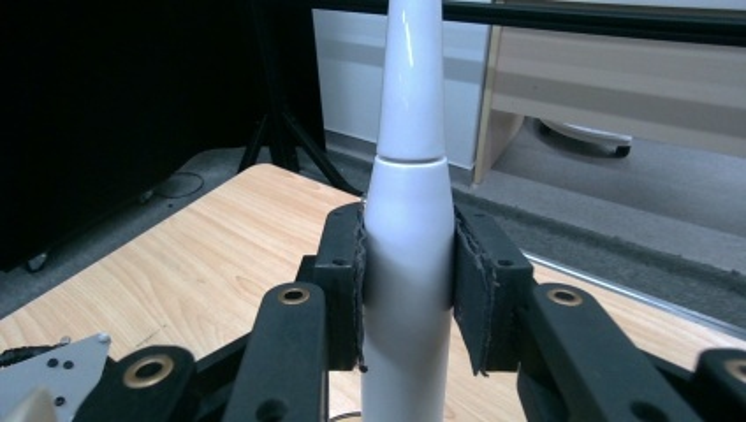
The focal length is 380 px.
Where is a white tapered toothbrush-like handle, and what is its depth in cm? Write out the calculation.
Pixel: (410, 201)
Edge pixels: (366, 210), (453, 211)
Apparent span = √((453 - 366)² + (211 - 210)²) = 87 px
True span ≈ 2.0 cm
Distance from the camera = focal length × true span / apparent span = 380 × 2.0 / 87 = 8.7 cm
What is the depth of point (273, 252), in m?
0.430
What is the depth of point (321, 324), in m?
0.063
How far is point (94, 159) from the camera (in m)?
1.182
